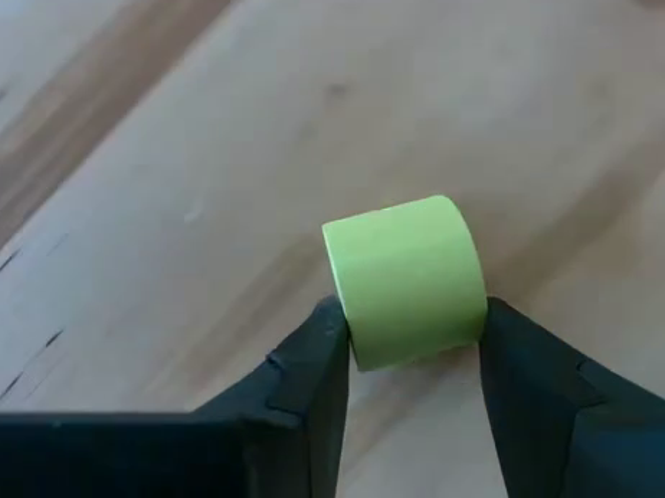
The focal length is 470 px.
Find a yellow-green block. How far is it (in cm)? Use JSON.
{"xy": [405, 265], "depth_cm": 9.5}
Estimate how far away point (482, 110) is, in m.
0.108
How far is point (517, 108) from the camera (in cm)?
10.8
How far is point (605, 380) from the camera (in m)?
0.068
